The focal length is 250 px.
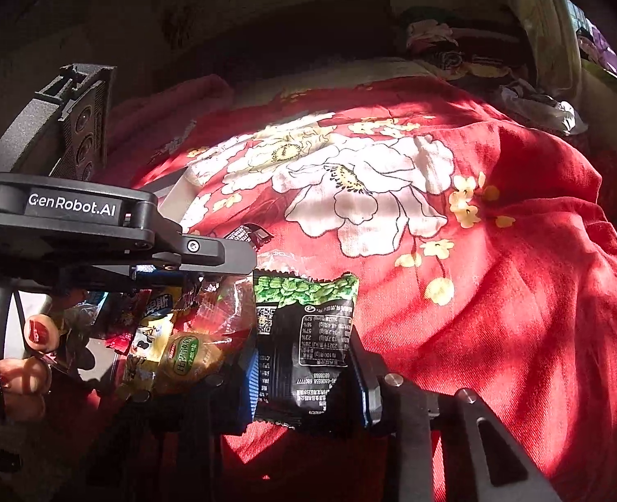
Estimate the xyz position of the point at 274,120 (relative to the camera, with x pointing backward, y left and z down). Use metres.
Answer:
(-0.432, 0.063, -0.250)

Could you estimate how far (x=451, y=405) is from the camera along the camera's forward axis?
64 mm

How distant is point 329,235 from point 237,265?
0.067 meters

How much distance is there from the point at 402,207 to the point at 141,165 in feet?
2.042

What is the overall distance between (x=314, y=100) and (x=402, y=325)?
497 mm

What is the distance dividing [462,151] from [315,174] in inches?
4.61

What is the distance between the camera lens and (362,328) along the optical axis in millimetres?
120

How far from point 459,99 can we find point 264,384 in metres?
0.458

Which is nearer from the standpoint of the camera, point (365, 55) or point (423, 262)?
point (423, 262)

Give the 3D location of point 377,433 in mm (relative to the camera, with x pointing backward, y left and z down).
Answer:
(-61, -22, 56)

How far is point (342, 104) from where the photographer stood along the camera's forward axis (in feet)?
1.289

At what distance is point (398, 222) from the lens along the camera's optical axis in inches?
6.20

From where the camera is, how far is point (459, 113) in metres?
0.258

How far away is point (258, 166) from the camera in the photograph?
0.923 ft

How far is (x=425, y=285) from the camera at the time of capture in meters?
0.125

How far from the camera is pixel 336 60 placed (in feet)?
4.542

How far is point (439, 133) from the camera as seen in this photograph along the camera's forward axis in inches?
6.34

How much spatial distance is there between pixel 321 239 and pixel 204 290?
0.083 meters

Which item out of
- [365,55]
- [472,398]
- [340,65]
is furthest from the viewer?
[365,55]

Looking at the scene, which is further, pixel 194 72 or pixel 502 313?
pixel 194 72

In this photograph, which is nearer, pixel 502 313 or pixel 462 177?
pixel 502 313

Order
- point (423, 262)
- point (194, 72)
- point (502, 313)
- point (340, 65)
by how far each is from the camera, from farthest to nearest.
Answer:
point (194, 72)
point (340, 65)
point (423, 262)
point (502, 313)

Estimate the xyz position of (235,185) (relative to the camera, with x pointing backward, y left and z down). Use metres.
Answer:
(-0.263, 0.079, -0.073)
